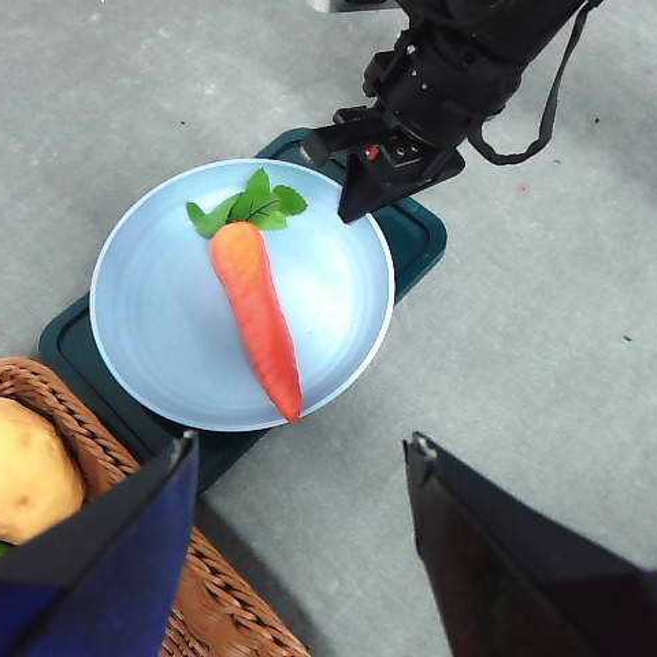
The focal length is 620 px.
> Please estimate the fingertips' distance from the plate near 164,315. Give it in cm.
around 32.2 cm
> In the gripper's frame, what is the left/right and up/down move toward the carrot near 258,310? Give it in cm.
3.0 cm to the left, 5.5 cm down
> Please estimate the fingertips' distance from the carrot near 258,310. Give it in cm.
around 27.5 cm
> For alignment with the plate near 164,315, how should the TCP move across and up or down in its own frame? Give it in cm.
9.6 cm to the left, 7.0 cm down
